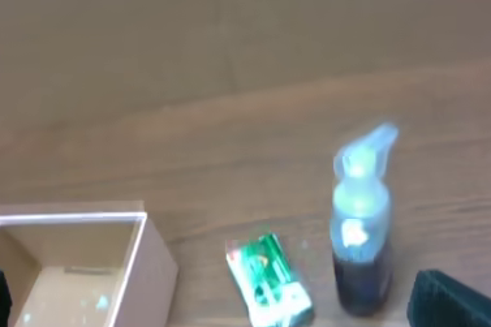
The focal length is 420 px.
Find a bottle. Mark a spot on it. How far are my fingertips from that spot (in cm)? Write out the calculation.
Where the fingertips would meet: pixel (202, 294), depth ≈ 9.5 cm
Bottle: pixel (361, 252), depth ≈ 31.9 cm
Ahead = object depth − fingertip depth = 31.9 − 9.5 = 22.4 cm
Right of the fingertips ≈ 12.0 cm
Down from the fingertips ≈ 5.1 cm
Total distance = √(ahead² + right² + down²) = √(22.4² + 12.0² + 5.1²) = 25.9 cm
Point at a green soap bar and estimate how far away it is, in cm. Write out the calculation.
Pixel: (278, 301)
Edge pixels: (244, 298), (296, 277)
Apparent size = √((296 − 244)² + (298 − 277)²) = 56 px
Actual size ≈ 5.2 cm
Distance = focal length × actual size / apparent size = 420 × 5.2 / 56 = 39.0 cm
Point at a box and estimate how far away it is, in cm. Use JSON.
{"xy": [81, 255], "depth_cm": 48.4}
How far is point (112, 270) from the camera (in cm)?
49.0
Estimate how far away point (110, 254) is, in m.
0.47
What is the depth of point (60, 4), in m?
0.61
